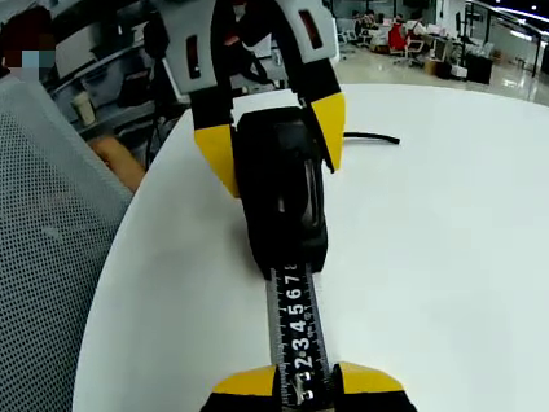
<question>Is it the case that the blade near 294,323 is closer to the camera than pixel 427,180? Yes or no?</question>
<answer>yes</answer>
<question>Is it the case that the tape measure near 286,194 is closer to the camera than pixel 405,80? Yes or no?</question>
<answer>yes</answer>
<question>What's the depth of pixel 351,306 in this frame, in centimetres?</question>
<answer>~14.2 centimetres</answer>
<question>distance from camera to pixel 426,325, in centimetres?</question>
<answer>~12.3 centimetres</answer>
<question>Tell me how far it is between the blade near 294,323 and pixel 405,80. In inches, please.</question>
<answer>~148.2 inches</answer>
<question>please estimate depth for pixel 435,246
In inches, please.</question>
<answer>~6.5 inches</answer>
